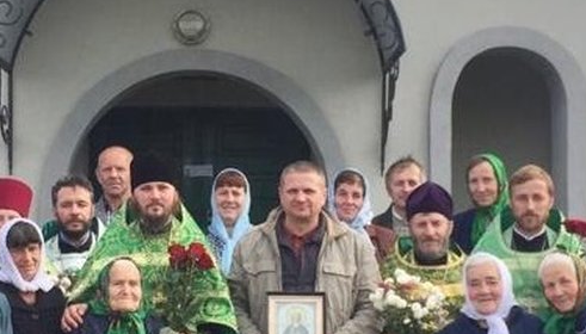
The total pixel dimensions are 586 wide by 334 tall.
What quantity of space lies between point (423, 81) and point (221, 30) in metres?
1.63

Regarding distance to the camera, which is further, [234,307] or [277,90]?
[277,90]

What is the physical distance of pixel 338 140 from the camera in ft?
37.5

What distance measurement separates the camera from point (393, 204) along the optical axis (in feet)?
28.6

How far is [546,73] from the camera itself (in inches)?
459

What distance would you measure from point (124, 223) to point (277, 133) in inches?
231

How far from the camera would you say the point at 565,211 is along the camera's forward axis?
11.4m

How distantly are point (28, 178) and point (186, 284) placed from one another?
15.8ft

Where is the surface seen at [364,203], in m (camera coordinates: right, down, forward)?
(0.41, 0.21, 8.46)

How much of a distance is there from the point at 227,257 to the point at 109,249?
1205 mm

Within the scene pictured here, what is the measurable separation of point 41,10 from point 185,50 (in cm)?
117

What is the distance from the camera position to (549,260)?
21.8 feet

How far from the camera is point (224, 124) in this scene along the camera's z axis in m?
13.0

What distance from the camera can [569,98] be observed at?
1134cm

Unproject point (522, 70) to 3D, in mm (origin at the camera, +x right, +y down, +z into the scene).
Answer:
(1950, -818, 12606)

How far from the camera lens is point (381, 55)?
1128cm

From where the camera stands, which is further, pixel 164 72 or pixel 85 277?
pixel 164 72

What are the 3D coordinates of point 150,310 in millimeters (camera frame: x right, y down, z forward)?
(-656, 664, 6788)

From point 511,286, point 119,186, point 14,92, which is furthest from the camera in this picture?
point 14,92

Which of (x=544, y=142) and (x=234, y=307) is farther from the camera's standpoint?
(x=544, y=142)

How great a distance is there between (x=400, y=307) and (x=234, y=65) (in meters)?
5.09

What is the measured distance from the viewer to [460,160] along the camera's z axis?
12.5 metres

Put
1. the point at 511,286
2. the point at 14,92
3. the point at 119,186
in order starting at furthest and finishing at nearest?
the point at 14,92 → the point at 119,186 → the point at 511,286
